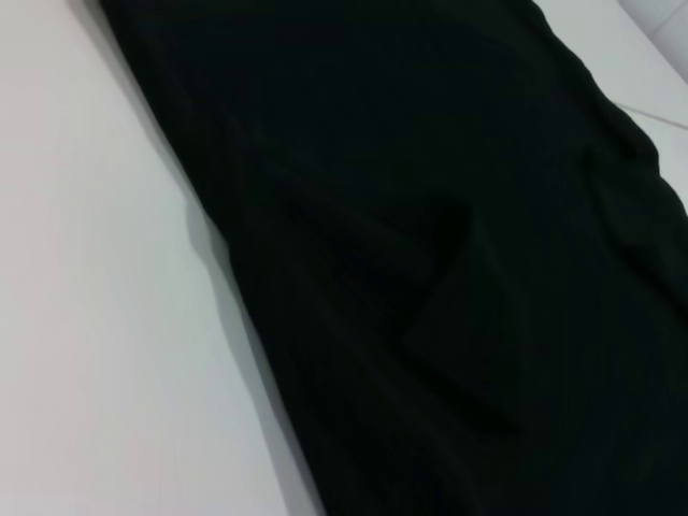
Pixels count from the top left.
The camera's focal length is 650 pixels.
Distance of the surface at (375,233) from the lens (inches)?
Roughly 11.6 in.
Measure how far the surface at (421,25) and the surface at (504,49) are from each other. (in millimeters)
Roughly 100 mm.
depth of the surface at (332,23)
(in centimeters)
Roughly 41.4 cm.
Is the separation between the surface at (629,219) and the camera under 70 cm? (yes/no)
Yes.
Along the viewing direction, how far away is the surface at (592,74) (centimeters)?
Roughly 67.6 cm.
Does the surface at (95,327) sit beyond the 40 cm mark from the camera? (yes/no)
No.
